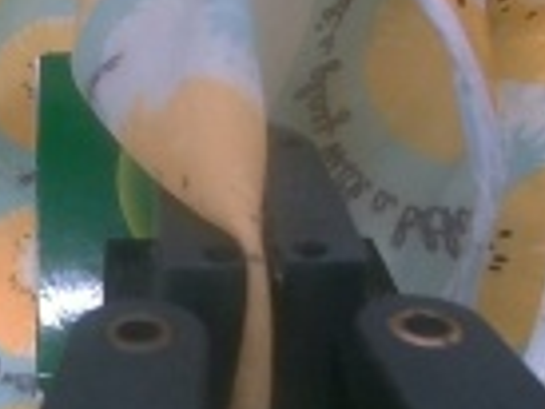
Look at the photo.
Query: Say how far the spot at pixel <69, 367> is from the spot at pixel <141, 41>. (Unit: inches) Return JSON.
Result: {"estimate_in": 2.3}
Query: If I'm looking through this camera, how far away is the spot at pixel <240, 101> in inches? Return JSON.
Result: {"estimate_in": 3.8}
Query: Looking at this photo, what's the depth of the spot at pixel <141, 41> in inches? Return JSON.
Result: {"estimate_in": 4.4}
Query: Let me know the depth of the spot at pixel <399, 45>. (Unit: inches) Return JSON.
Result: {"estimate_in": 5.1}
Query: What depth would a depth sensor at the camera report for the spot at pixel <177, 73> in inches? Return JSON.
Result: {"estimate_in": 4.1}
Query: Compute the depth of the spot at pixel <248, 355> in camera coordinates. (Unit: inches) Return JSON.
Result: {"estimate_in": 3.3}
